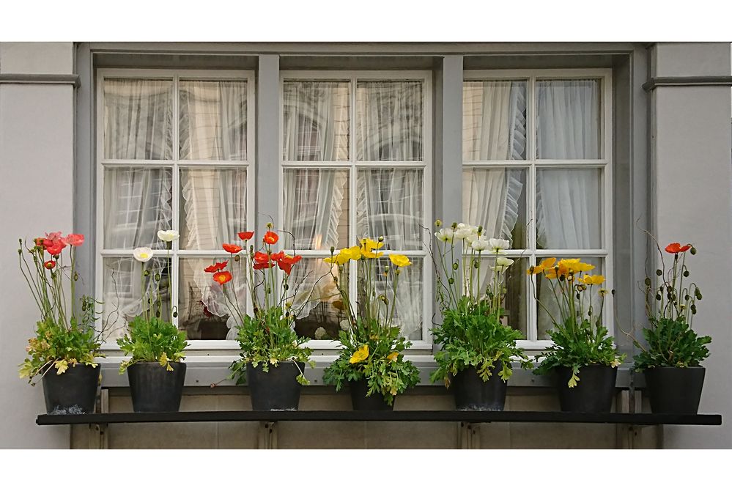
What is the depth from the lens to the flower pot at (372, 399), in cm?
420.3
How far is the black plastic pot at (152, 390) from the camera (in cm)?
414.1
